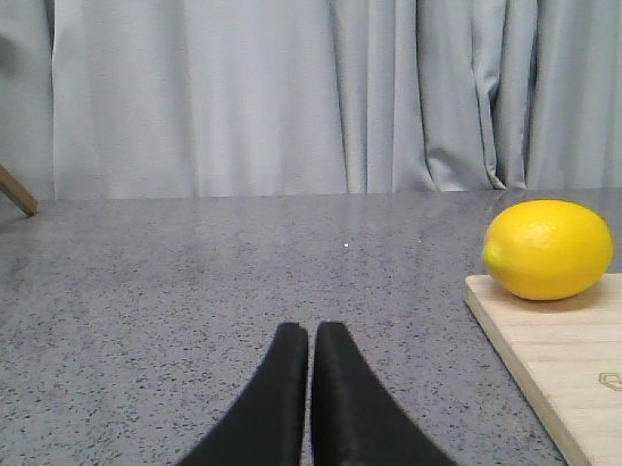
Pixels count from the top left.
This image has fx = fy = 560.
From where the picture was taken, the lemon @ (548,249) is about 34.4cm away.
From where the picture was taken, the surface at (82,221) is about 64.1cm away.
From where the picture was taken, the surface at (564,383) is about 28.7cm away.
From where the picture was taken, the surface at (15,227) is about 61.8cm away.
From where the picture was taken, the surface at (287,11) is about 65.9cm away.
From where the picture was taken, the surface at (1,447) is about 28.1cm away.
